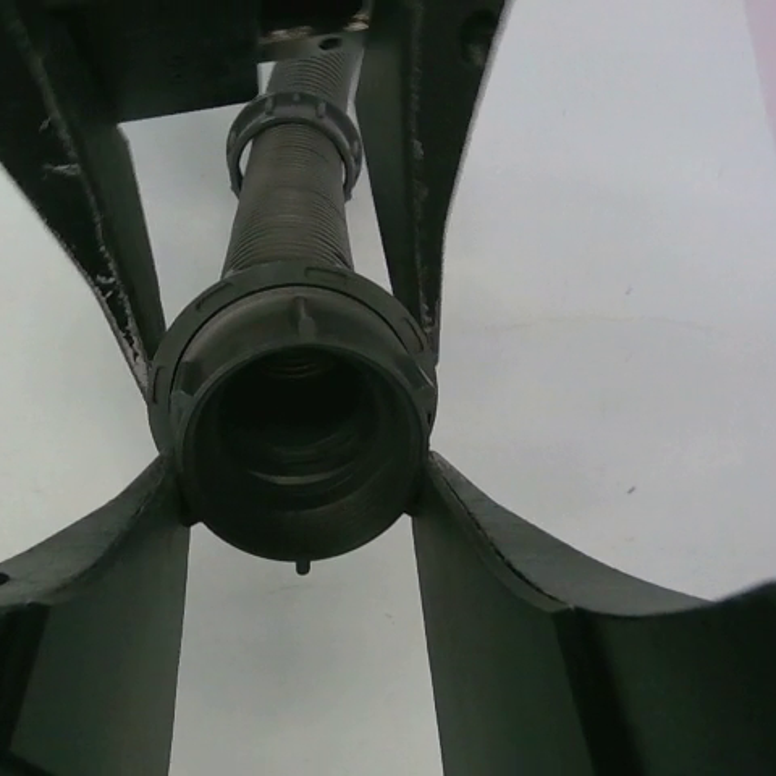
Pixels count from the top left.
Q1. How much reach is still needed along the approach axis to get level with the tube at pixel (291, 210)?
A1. about 3.2 in

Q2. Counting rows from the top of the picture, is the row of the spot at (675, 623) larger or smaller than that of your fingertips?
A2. larger

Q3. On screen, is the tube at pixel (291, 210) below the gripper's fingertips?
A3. no

